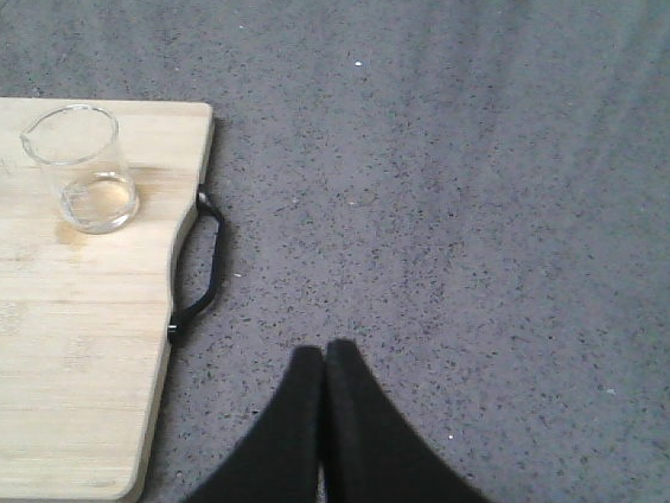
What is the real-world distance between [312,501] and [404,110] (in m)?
0.415

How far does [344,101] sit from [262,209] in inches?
5.17

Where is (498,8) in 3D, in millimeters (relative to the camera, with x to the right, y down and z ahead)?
(158, -234, 557)

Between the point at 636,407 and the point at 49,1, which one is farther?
the point at 49,1

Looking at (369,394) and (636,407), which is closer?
(369,394)

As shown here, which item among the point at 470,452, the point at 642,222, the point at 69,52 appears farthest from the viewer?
the point at 69,52

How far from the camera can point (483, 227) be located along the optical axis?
14.94 inches

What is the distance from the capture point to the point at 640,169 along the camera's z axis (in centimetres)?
41.9

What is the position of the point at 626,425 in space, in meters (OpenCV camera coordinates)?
(0.147, 0.087, 0.300)

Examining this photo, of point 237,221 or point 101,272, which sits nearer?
point 101,272

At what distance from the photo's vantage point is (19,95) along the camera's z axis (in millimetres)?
450

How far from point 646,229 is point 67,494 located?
0.362m

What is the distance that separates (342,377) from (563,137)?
397 mm

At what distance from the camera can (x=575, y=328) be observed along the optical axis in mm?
335

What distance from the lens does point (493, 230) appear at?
378 millimetres

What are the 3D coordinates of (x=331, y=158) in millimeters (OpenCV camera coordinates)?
(-3, -67, 416)

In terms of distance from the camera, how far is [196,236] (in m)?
0.367

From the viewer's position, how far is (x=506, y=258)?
0.365 meters

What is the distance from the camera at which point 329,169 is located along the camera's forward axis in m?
0.409

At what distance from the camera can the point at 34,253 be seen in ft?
1.090

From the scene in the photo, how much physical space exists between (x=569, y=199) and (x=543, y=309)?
3.79 inches

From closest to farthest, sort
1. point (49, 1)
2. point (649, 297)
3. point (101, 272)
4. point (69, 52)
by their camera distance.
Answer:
point (101, 272) < point (649, 297) < point (69, 52) < point (49, 1)

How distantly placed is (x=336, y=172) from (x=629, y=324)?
20.5 cm
